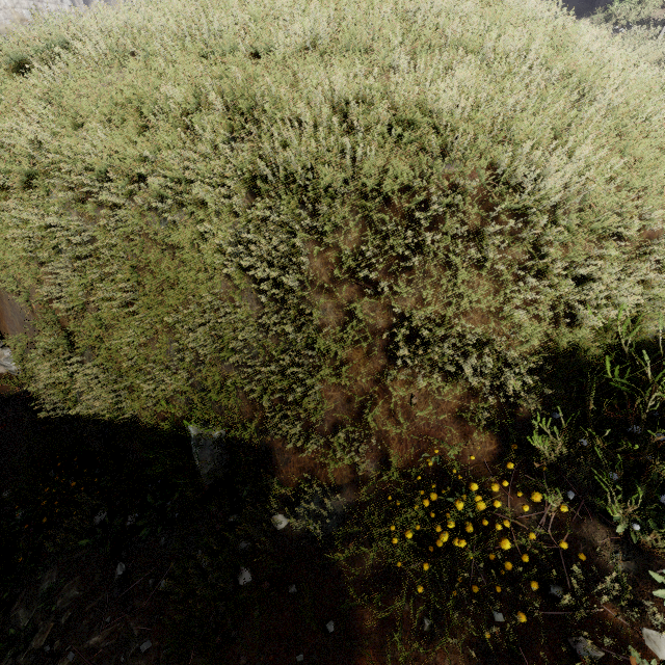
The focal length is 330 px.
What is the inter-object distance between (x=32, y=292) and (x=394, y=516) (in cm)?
423

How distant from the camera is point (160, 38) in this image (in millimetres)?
2926

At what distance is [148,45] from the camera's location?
290 cm

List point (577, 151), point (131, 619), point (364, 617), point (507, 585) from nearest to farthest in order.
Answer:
point (507, 585), point (364, 617), point (577, 151), point (131, 619)

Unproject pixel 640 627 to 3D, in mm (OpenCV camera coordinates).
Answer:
(1458, 1394, 1573)

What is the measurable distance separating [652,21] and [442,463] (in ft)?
42.8

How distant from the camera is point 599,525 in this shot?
1.89m

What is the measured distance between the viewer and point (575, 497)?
202 centimetres

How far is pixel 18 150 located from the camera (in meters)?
2.92

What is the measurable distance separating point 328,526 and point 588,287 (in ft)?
7.75

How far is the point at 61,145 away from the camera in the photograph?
2785mm

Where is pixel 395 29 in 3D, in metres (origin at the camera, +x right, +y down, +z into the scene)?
(0.50, -2.39, 2.62)

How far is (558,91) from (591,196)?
83 centimetres

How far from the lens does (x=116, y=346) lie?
311 centimetres

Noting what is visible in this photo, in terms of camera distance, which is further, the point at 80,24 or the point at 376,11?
the point at 80,24

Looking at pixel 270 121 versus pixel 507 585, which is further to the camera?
pixel 270 121

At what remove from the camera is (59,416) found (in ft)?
11.8

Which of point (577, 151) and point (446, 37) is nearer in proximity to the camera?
point (577, 151)

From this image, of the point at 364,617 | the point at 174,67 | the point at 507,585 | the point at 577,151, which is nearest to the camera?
the point at 507,585

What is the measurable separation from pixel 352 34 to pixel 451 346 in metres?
2.65

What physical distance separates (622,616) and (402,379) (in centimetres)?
162

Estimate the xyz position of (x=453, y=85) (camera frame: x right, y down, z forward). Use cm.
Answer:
(90, -183, 246)

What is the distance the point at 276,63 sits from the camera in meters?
2.66
